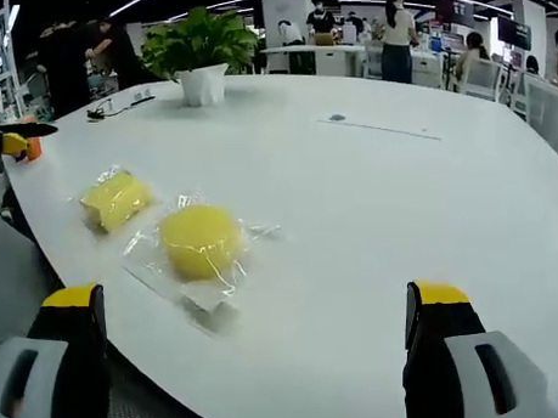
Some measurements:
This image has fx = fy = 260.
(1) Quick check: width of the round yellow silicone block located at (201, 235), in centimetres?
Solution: About 7.5 centimetres, judging by the image.
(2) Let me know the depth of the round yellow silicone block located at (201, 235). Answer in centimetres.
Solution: 23.2 centimetres or so.
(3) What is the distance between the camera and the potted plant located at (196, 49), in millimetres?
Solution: 628 millimetres or so.
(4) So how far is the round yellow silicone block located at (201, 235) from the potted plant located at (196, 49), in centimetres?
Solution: I'd say 57.4 centimetres.
